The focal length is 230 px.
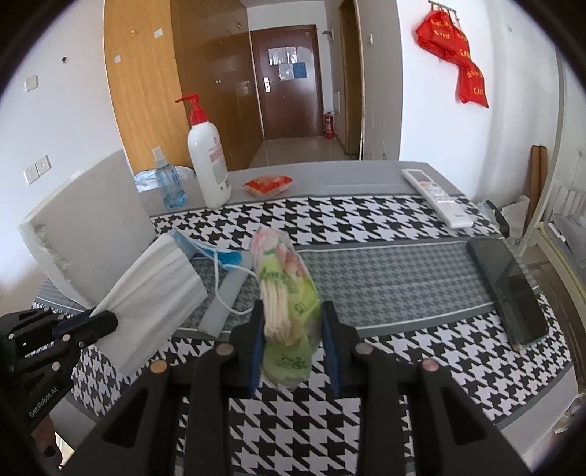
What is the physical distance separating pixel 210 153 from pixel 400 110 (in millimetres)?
1184

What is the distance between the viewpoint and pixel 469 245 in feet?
0.745

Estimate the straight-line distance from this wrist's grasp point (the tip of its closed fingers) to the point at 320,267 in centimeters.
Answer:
11.8

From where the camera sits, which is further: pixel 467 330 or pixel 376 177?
pixel 376 177

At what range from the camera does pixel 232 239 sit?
0.298 m

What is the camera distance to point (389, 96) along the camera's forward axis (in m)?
1.063

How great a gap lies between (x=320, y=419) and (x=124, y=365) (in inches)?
6.50

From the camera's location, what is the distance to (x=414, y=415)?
52mm

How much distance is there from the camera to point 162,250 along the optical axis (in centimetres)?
16.4

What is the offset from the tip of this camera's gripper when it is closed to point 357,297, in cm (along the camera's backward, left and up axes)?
(-7.9, -6.1, -1.1)

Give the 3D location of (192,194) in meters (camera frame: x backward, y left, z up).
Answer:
(-0.431, 0.213, 0.116)

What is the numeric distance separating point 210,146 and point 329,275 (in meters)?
0.260

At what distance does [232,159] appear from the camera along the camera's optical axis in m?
1.997

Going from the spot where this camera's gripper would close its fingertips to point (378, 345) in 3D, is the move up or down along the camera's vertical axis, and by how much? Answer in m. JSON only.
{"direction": "down", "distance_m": 0.045}

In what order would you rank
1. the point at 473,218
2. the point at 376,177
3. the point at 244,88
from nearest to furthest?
the point at 473,218, the point at 376,177, the point at 244,88

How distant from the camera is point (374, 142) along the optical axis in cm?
155.6

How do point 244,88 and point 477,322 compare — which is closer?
point 477,322

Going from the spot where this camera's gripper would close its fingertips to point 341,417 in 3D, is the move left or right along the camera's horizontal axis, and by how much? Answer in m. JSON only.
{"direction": "right", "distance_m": 0.034}

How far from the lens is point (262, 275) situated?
0.111 m

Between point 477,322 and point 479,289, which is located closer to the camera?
point 477,322

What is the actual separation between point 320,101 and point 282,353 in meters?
3.856

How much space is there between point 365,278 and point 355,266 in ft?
0.063

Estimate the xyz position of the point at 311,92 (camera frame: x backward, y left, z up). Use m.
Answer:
(-2.950, -0.295, 2.508)

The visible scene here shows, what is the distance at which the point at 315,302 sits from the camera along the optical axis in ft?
0.360

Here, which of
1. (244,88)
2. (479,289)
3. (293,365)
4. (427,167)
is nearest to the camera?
(293,365)

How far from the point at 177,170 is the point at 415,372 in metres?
1.526

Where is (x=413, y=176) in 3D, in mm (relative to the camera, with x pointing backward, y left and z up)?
(-363, -226, 136)
